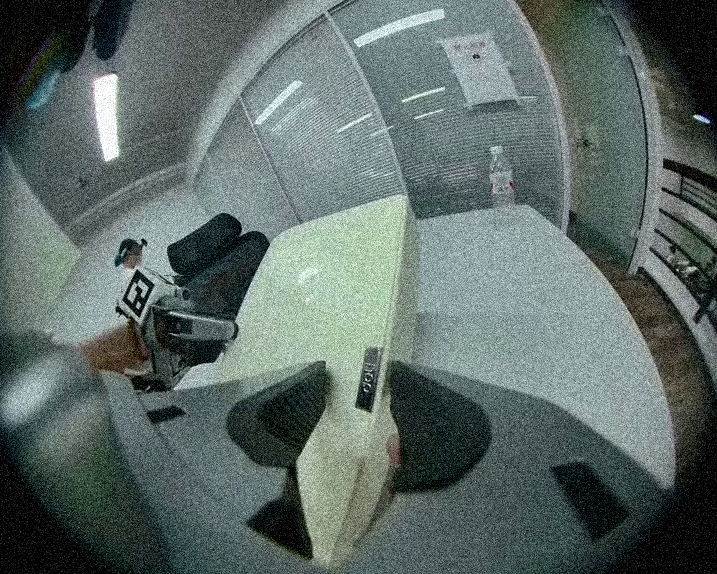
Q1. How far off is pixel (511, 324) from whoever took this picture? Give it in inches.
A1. 7.6

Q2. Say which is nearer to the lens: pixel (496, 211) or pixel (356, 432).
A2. pixel (356, 432)

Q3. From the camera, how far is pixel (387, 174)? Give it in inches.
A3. 40.9

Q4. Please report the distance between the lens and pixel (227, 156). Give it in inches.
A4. 55.1

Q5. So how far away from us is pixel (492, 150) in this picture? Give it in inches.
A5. 11.5

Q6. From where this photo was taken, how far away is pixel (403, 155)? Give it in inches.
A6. 36.4

